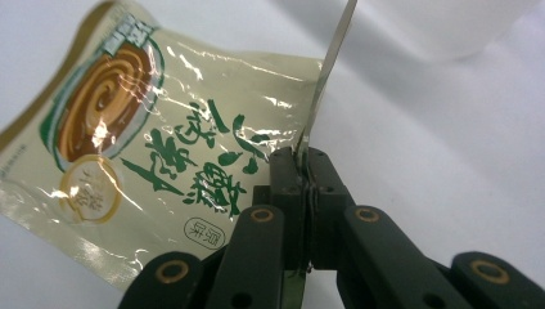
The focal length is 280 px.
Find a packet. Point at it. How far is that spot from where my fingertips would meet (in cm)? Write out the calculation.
Where the fingertips would meet: at (294, 170), depth ≈ 11.2 cm
Packet: at (136, 148), depth ≈ 12.2 cm
Forward = object depth - fingertip depth = 12.2 - 11.2 = 1.0 cm
Right of the fingertips ≈ -6.8 cm
Down from the fingertips ≈ -0.9 cm
Total distance = √(forward² + right² + down²) = √(1.0² + (-6.8)² + (-0.9)²) = 6.9 cm
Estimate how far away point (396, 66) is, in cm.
14.9
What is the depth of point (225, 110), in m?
0.13
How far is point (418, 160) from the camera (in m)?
0.13
